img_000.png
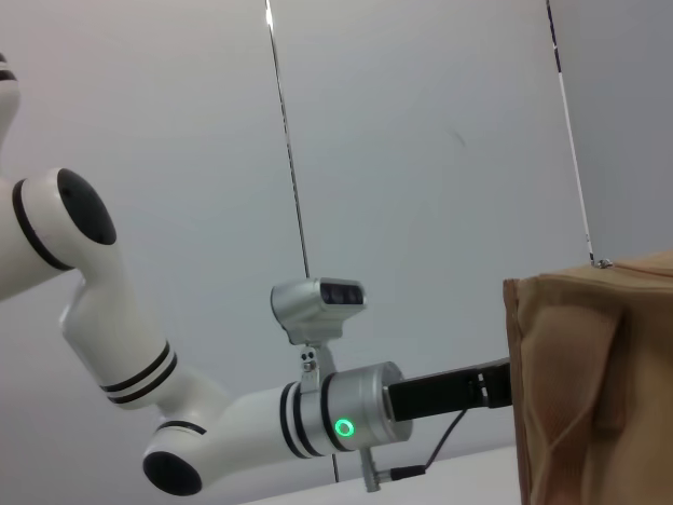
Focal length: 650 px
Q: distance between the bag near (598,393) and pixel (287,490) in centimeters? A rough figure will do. 59 centimeters
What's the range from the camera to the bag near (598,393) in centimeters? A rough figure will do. 30 centimeters
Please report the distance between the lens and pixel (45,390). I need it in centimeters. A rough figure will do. 80 centimeters
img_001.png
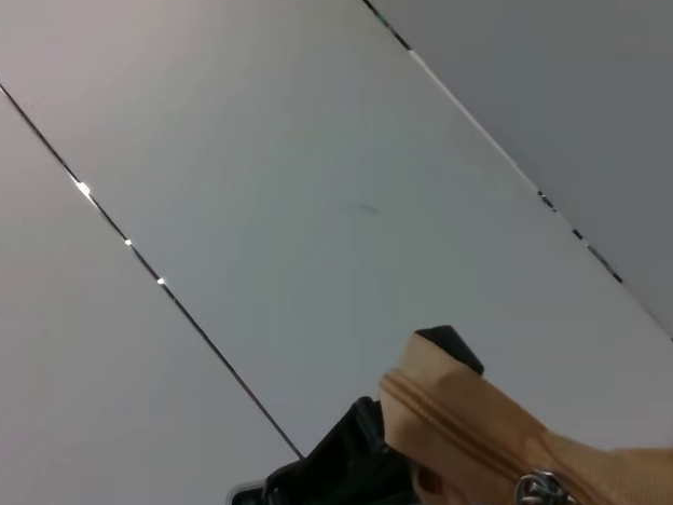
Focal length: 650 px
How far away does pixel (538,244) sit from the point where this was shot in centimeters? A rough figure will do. 76 centimeters
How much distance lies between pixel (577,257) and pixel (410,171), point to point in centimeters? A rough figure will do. 22 centimeters
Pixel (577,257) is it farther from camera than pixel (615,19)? yes
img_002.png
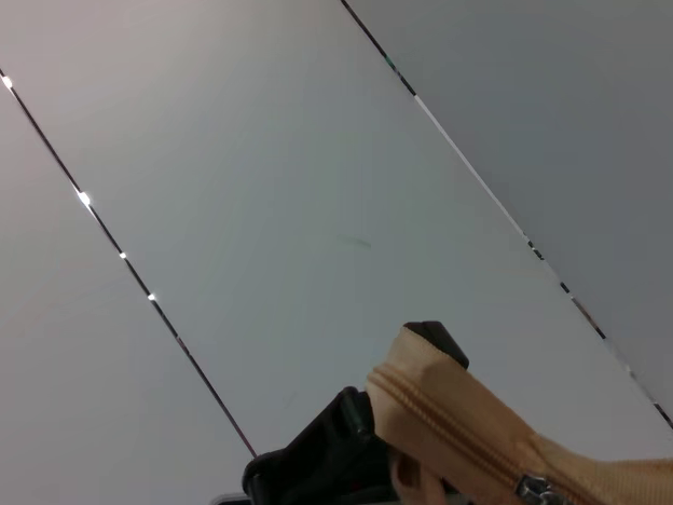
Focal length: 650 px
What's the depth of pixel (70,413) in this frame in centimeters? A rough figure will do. 72 centimeters
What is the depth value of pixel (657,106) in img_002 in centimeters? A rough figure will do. 57 centimeters
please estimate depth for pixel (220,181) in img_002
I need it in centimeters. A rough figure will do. 78 centimeters
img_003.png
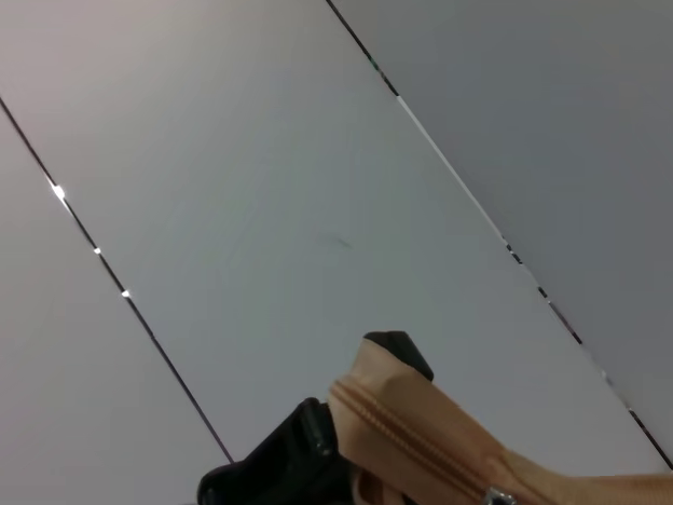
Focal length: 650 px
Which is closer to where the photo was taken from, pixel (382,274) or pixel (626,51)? pixel (626,51)
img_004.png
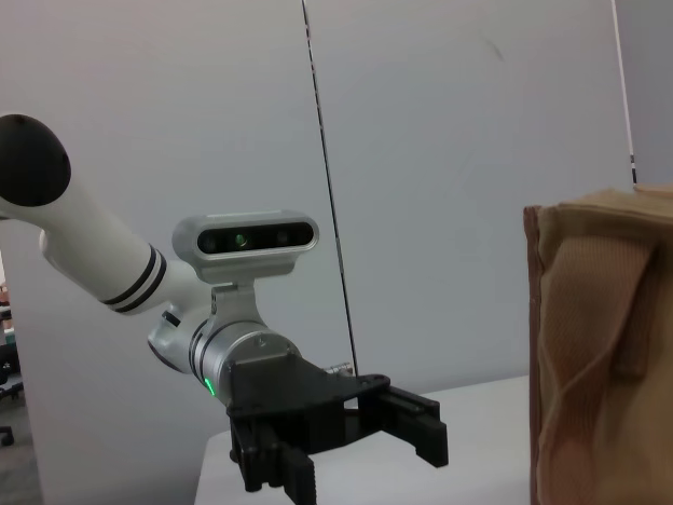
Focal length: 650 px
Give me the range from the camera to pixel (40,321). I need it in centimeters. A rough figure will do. 81 centimeters
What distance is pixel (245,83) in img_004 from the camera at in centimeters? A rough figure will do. 82 centimeters
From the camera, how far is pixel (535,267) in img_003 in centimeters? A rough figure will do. 77 centimeters
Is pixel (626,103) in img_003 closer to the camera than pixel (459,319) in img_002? yes
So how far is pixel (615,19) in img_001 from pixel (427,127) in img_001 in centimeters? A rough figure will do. 26 centimeters
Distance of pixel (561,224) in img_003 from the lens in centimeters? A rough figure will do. 71 centimeters
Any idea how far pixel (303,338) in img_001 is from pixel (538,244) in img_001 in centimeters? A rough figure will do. 29 centimeters
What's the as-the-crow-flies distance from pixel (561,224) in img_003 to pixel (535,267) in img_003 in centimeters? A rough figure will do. 8 centimeters
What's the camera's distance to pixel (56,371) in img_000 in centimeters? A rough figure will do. 80 centimeters
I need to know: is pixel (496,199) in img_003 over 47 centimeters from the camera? yes
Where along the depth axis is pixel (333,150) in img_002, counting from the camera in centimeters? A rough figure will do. 80 centimeters
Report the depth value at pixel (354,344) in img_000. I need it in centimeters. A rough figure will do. 86 centimeters
